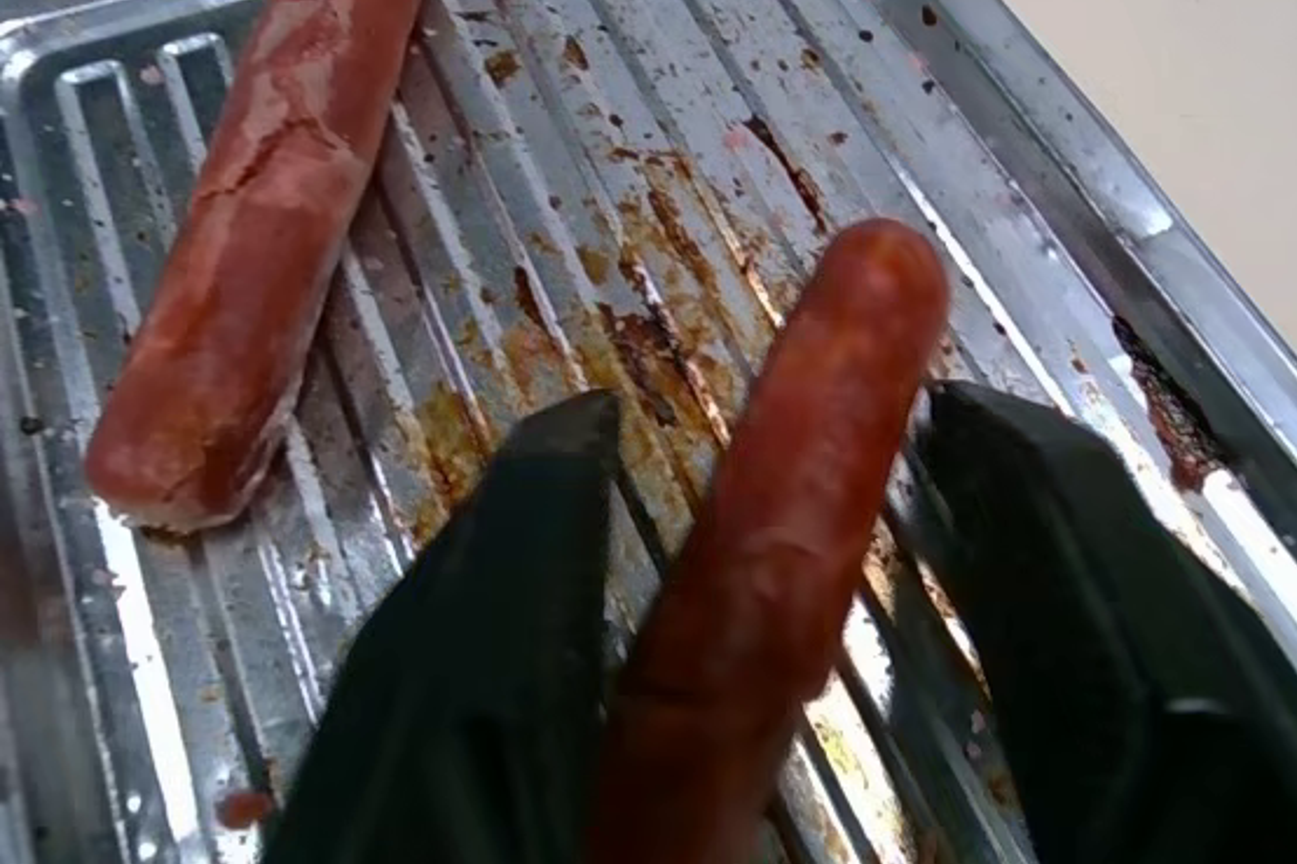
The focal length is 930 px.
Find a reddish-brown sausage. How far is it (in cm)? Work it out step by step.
Position in the image: (740, 633)
Edges: (689, 537), (846, 610)
Apparent size = √((846 - 689)² + (610 - 537)²) = 173 px
Physical size ≈ 1.6 cm
Depth = focal length · physical size / apparent size = 930 · 1.6 / 173 = 8.6 cm
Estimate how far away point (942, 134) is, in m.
0.117
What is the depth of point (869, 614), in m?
0.093
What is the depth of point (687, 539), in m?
0.089
